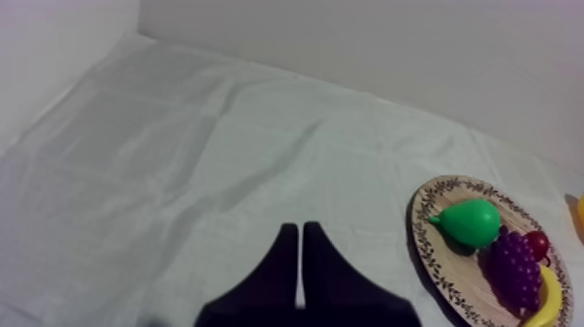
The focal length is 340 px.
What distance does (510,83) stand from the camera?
2.096 ft

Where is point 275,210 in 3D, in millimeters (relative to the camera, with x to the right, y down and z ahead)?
(-19, 51, 384)

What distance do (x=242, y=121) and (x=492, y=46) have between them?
1.802 feet

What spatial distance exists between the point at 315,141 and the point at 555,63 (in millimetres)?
637

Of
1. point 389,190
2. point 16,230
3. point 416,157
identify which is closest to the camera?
point 16,230

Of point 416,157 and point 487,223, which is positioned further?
point 416,157

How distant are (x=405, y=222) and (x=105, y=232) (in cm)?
36.2

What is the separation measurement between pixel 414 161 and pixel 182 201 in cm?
37.7

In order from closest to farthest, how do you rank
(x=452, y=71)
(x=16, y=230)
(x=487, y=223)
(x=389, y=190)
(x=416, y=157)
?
1. (x=16, y=230)
2. (x=487, y=223)
3. (x=389, y=190)
4. (x=416, y=157)
5. (x=452, y=71)

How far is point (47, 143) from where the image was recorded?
35.4 centimetres

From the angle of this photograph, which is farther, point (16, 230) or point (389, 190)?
point (389, 190)

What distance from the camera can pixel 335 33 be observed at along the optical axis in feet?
2.037

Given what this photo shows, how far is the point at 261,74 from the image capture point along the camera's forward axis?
0.621 metres

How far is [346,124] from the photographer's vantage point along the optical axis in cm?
56.8

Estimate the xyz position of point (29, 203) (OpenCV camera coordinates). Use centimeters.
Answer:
(-28.6, 4.1, 28.1)

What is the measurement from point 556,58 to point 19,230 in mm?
1022

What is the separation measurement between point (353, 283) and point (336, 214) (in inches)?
12.97

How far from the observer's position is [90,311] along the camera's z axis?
0.230 meters

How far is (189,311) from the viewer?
0.263 meters

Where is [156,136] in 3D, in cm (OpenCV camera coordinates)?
(-18.0, -4.0, 42.2)

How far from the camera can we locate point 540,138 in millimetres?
710

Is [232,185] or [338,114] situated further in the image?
[338,114]

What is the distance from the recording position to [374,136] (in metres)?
0.561
